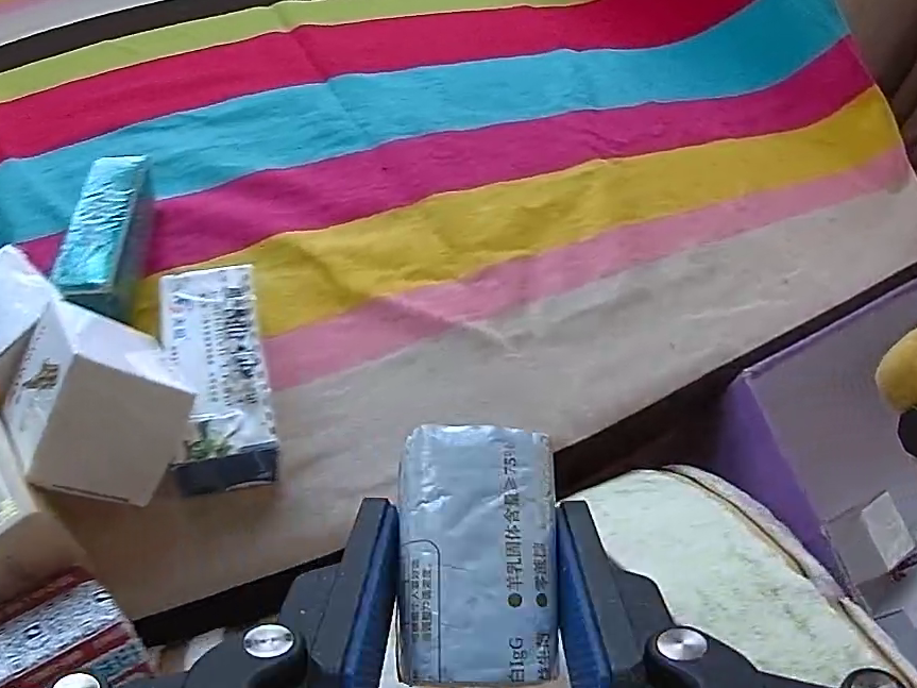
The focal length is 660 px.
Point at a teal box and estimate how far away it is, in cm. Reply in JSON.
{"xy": [100, 261], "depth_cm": 19.8}
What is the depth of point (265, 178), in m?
0.28
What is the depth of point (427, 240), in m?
0.27
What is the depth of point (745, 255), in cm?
30.8
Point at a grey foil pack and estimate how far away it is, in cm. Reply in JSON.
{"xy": [478, 549], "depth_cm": 10.3}
